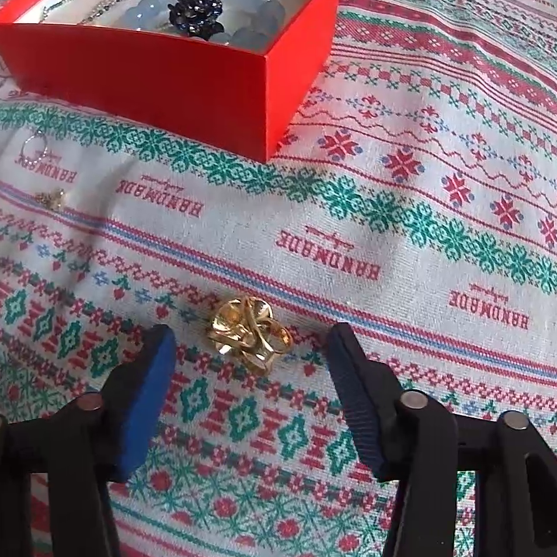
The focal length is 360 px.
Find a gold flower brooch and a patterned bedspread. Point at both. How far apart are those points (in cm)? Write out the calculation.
Gold flower brooch: pixel (249, 334), depth ≈ 11.7 cm
Patterned bedspread: pixel (484, 157), depth ≈ 14.7 cm
Difference in the image plane ≈ 13.6 cm
Depth difference = 14.7 - 11.7 = 3.0 cm
Distance = √(difference in the image plane² + depth difference²) = √(13.6² + 3.0²) = 13.9 cm
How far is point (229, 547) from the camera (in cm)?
8.5
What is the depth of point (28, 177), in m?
0.155
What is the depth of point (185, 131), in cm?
15.3
